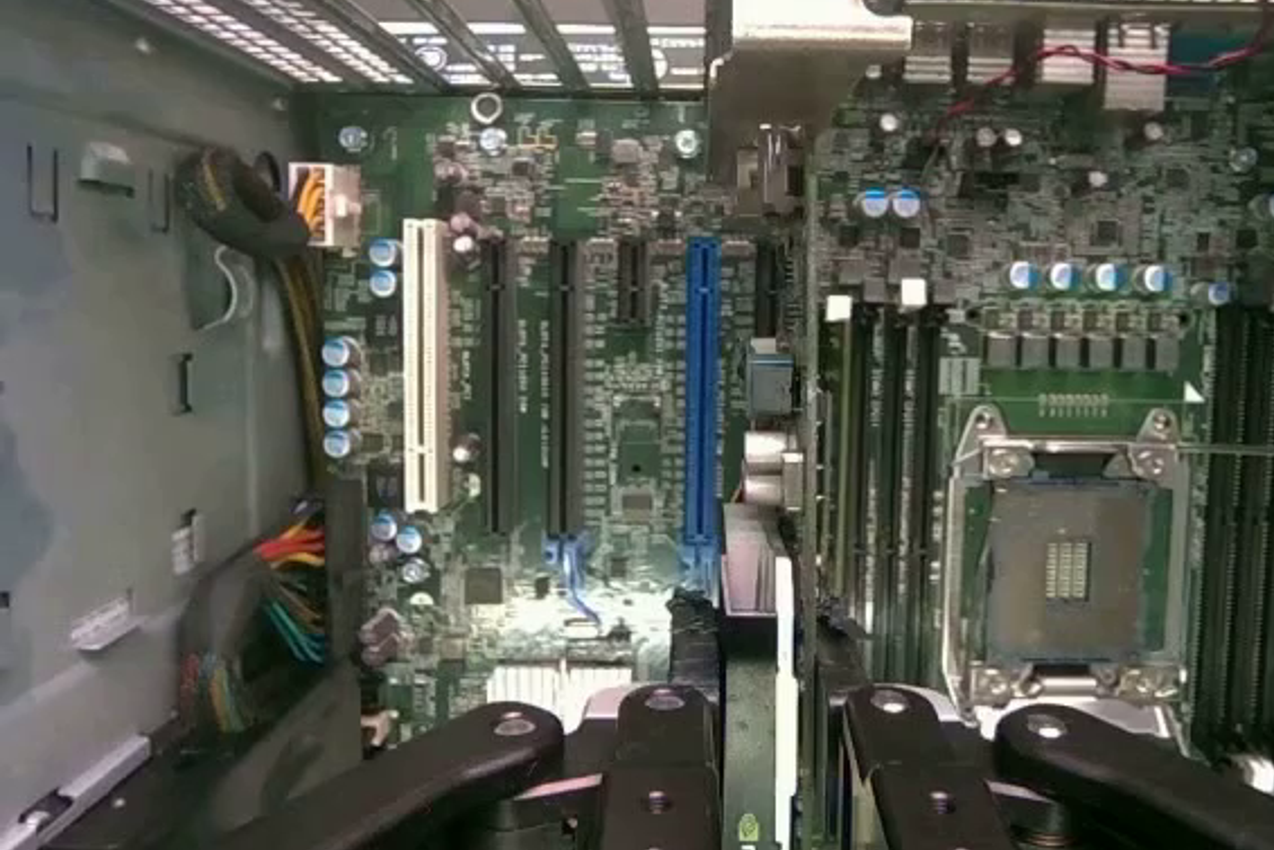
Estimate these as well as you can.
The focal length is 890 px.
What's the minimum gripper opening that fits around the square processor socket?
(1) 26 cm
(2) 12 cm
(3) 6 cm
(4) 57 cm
(3)

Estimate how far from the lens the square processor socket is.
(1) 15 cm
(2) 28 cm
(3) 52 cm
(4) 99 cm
(2)

